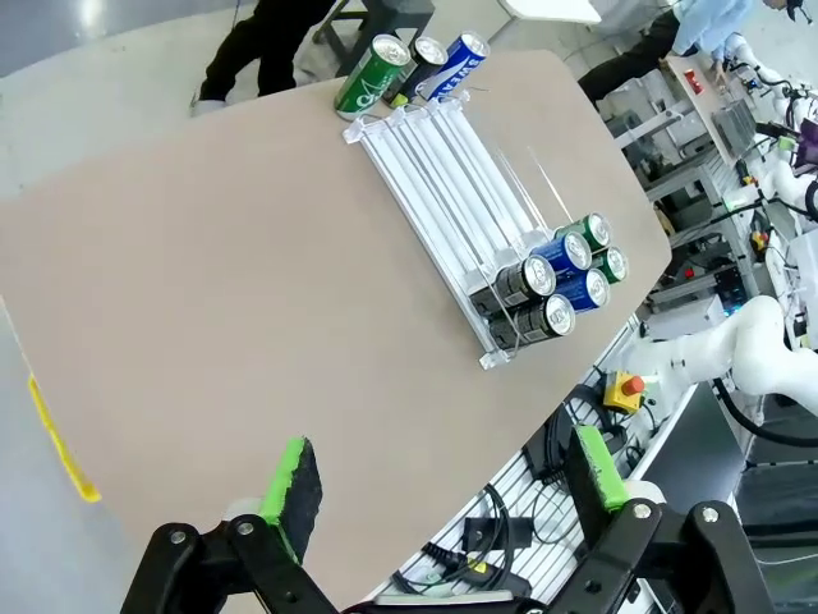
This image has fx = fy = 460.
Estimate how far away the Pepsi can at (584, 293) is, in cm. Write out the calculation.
True size ≈ 4.7 cm
Edge pixels: (577, 275), (591, 308)
Apparent size = √((591 - 577)² + (308 - 275)²) = 36 px
Distance from the camera = focal length · true size / apparent size = 460 · 4.7 / 36 = 60.1 cm
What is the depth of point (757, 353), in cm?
70.0
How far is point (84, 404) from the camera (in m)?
0.37
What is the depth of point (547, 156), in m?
0.83
